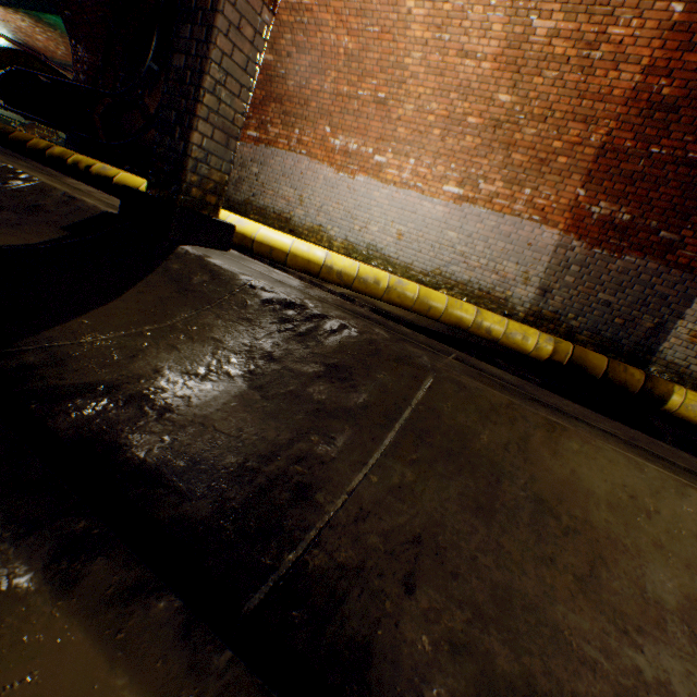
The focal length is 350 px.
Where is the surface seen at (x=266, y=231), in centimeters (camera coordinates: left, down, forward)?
(112, -159, 475)

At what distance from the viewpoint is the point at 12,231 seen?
91.7 inches

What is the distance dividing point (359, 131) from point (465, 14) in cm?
248

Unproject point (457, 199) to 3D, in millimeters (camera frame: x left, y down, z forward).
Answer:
(-2029, -2756, 6461)

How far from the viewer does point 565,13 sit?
15.0ft

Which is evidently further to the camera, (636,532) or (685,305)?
(685,305)

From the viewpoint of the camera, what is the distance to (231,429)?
4.09 feet

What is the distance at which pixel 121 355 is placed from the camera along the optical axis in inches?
57.2

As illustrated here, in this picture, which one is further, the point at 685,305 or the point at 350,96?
the point at 350,96

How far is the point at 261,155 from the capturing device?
818 cm

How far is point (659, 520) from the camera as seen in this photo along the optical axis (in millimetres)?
1291

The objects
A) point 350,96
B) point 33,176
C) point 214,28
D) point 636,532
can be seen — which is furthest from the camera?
point 350,96

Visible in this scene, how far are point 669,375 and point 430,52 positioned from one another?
21.2 feet

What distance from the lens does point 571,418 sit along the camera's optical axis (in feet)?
5.90

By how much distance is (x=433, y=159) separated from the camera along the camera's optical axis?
21.4ft

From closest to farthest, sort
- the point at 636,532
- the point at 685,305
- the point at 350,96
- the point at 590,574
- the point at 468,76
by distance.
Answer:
the point at 590,574
the point at 636,532
the point at 685,305
the point at 468,76
the point at 350,96

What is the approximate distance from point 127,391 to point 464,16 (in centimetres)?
689

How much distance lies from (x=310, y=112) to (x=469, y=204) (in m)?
4.00

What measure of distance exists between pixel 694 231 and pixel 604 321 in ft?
5.44

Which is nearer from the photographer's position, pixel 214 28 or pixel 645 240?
pixel 214 28

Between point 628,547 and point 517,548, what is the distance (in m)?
0.43

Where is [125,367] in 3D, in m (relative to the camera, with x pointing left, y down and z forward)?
(0.89, 0.08, 1.39)

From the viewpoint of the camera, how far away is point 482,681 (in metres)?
0.75
